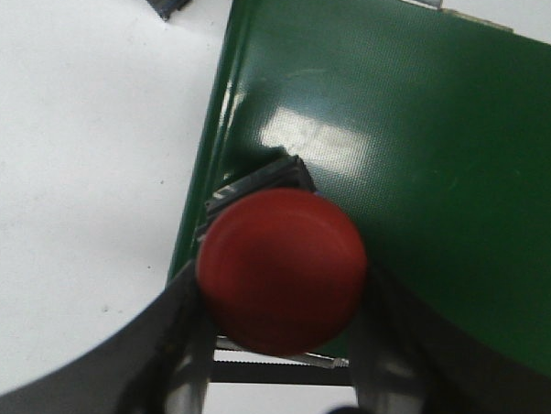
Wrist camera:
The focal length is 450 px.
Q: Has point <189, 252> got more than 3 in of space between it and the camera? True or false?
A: True
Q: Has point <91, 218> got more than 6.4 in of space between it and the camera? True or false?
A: True
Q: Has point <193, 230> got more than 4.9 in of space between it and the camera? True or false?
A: True
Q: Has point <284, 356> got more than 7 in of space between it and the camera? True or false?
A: False
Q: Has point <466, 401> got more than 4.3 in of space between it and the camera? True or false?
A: False
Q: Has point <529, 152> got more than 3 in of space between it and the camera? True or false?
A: True
